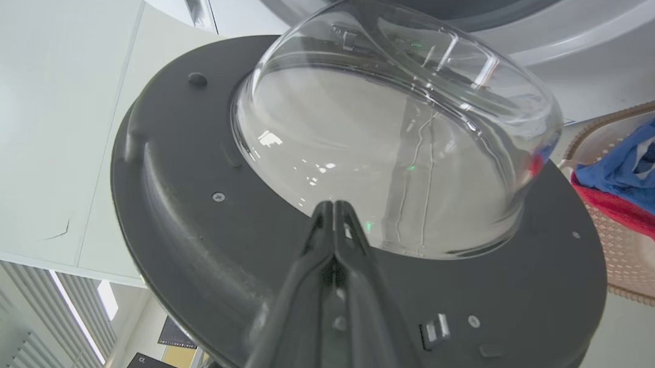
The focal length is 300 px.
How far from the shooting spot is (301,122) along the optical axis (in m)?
0.200

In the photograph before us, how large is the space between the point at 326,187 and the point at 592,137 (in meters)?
0.467

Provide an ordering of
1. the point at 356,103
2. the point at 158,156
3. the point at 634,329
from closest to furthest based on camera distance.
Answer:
1. the point at 158,156
2. the point at 356,103
3. the point at 634,329

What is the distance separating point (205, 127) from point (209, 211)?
0.228 feet

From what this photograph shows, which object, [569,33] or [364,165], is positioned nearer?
[364,165]

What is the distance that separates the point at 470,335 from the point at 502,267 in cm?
5.7

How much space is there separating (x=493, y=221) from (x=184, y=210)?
196 mm

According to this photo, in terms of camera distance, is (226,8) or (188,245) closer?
(188,245)

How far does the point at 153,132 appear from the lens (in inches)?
7.66

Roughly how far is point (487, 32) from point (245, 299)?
18.08 inches

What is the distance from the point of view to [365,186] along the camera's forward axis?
0.623ft

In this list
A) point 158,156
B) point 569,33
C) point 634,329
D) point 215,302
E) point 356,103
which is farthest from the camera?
point 634,329

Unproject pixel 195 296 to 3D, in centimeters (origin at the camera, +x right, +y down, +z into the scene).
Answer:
(-6.5, 5.5, 14.6)

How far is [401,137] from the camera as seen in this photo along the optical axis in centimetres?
20.5

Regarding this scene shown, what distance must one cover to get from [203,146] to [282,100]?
60 mm

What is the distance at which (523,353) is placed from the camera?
0.156 m

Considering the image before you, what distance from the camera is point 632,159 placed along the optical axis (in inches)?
13.72

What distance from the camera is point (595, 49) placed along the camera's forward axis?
377 millimetres

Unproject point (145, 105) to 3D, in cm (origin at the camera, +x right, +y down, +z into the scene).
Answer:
(-12.4, -5.4, 20.7)

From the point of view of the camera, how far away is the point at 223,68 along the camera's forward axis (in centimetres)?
25.0

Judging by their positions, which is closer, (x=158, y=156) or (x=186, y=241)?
(x=186, y=241)

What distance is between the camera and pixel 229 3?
0.452 meters

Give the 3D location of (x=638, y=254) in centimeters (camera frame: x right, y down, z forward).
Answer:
(47.3, 10.7, 43.5)
